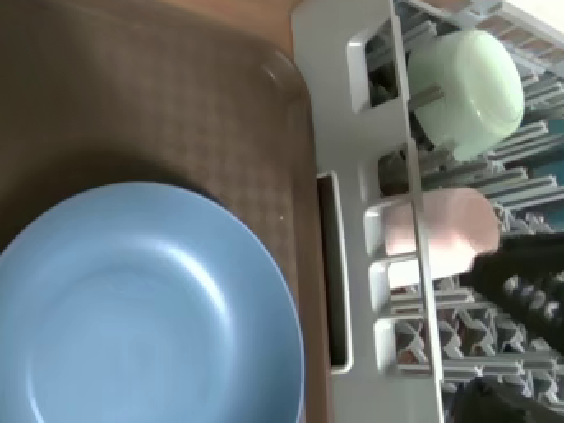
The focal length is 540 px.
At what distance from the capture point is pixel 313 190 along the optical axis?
433 mm

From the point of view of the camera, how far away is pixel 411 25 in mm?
506

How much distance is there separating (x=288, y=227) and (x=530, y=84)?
0.384 m

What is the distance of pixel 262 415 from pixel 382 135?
0.210 meters

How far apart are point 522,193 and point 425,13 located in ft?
0.684

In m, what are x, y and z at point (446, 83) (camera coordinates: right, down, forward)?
(0.133, -0.105, 0.462)

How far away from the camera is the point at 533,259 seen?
8.39 inches

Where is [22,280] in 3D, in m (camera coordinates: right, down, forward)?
(-0.136, 0.036, 0.264)

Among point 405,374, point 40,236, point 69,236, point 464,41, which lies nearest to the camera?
point 40,236

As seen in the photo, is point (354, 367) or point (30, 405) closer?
point (30, 405)

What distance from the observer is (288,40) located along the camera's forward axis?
476 millimetres

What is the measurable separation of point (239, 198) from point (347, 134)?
0.097 meters

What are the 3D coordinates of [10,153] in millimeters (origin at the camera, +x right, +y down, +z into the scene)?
(-159, -34, 295)

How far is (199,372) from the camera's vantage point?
344mm

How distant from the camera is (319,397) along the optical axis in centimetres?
39.8

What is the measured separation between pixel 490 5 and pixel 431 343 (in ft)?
1.082

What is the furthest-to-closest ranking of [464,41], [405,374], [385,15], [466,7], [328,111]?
[466,7] > [464,41] > [328,111] > [385,15] > [405,374]

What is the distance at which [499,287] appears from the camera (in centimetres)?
22.0

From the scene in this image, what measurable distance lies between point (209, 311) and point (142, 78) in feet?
0.552

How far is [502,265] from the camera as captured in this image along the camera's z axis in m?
0.221

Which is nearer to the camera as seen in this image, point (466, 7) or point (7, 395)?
point (7, 395)

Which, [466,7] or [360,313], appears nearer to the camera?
[360,313]

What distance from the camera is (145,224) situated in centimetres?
31.8
